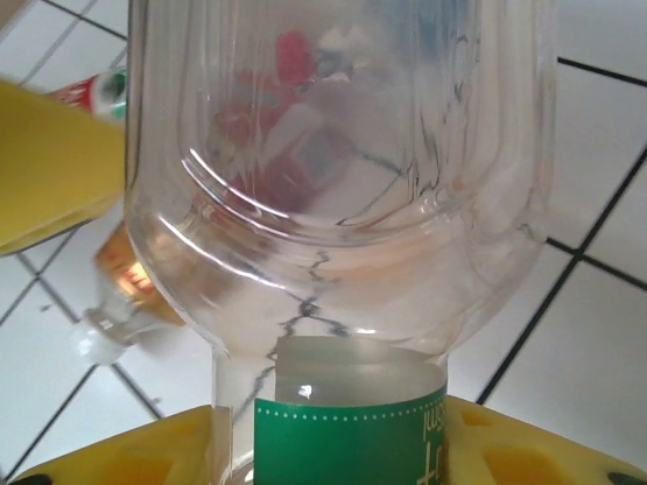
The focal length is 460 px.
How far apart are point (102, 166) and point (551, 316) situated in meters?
0.198

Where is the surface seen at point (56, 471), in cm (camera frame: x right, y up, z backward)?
(-3.7, -3.2, -6.2)

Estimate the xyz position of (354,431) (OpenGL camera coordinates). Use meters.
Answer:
(0.004, -0.025, -0.061)

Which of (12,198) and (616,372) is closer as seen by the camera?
(12,198)

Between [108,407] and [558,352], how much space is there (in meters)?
0.253

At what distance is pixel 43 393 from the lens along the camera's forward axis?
0.973 ft

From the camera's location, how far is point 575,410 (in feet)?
0.648

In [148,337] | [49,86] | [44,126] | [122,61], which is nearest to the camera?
[44,126]

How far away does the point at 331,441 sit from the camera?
2.39 inches

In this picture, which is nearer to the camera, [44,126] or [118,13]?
[44,126]

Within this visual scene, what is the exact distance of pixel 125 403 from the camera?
0.273 metres

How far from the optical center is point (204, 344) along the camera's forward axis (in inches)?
10.63

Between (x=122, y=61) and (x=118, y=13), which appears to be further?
(x=118, y=13)

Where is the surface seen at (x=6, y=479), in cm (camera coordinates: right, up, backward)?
(-20.1, -15.0, -28.0)

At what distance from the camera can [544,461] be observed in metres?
0.067

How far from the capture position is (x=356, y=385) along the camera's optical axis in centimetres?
6.4

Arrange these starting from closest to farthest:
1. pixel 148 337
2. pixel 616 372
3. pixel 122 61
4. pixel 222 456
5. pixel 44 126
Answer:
pixel 222 456 < pixel 44 126 < pixel 616 372 < pixel 148 337 < pixel 122 61

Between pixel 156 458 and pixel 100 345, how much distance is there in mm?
202

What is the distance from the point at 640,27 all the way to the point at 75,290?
387mm

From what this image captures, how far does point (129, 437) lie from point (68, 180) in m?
0.083

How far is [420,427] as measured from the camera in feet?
0.217

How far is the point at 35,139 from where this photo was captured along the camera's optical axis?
0.124 meters

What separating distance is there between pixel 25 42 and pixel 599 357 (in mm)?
580
